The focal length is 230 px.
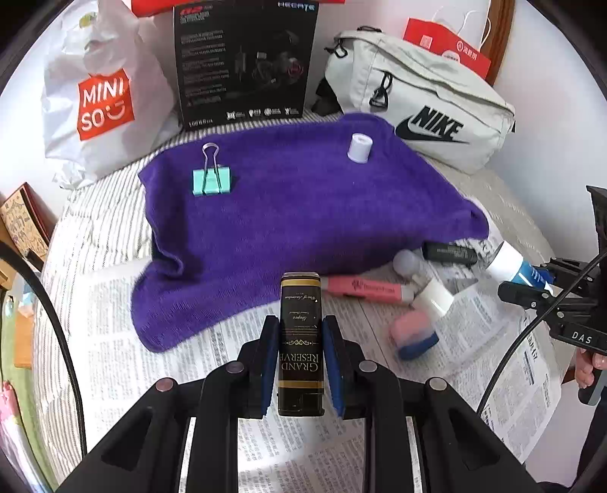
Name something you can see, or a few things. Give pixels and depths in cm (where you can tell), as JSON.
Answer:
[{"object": "small white roll", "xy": [359, 147], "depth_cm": 27.4}, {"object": "purple towel", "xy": [288, 205], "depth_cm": 23.1}, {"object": "newspaper", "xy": [228, 334], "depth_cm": 16.4}, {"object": "black product box", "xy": [243, 61]}, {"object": "pink highlighter", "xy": [364, 290], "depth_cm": 18.1}, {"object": "Miniso bag", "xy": [103, 91]}]

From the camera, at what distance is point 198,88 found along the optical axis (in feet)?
0.840

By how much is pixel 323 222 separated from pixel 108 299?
22.0 cm

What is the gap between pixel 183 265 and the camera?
160 mm

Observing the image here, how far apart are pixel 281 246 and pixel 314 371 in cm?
12.1

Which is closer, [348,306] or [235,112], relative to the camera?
[348,306]

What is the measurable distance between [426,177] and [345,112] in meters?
0.209

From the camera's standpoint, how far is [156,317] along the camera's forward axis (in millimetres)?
134

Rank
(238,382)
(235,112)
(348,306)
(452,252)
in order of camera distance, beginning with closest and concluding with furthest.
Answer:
1. (238,382)
2. (348,306)
3. (452,252)
4. (235,112)

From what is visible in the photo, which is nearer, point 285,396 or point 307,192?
point 285,396

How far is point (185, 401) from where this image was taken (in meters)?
0.062

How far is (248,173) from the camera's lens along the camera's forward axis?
0.254 metres

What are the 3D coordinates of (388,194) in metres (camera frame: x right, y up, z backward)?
(0.107, 0.083, -0.259)

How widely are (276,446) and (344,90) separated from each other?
0.483 metres

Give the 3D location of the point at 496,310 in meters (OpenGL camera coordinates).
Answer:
(0.222, -0.053, -0.189)

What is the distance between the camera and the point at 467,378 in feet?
0.485

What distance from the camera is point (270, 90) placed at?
0.300m

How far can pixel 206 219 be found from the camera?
213 millimetres
